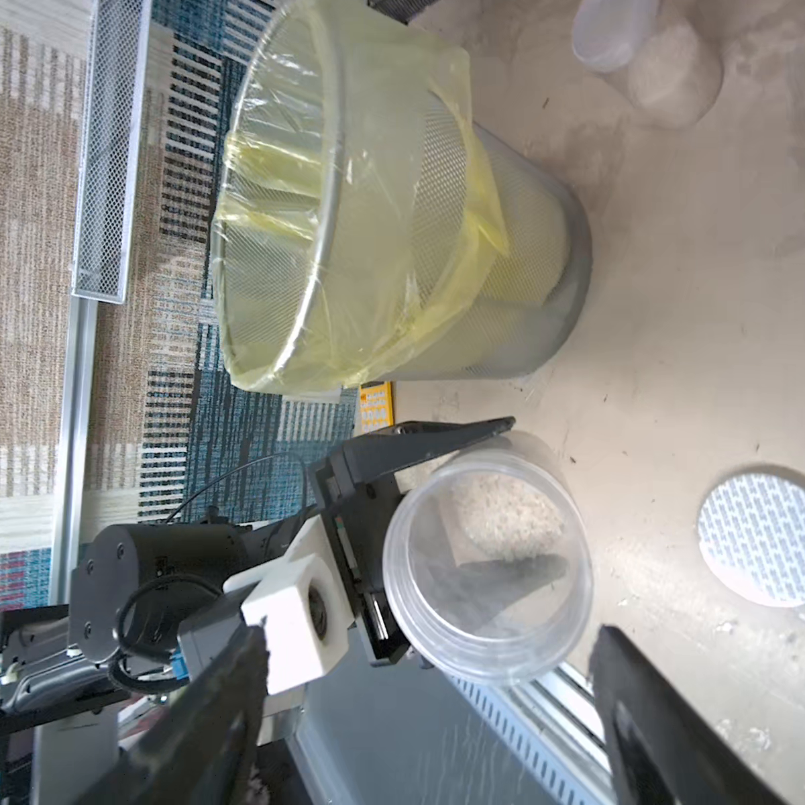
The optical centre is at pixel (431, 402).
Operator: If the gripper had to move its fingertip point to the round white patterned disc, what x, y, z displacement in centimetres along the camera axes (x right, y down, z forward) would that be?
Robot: [23.6, 4.0, 21.8]
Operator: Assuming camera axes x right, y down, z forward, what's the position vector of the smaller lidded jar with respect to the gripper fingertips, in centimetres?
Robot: [16.6, -26.6, 22.8]
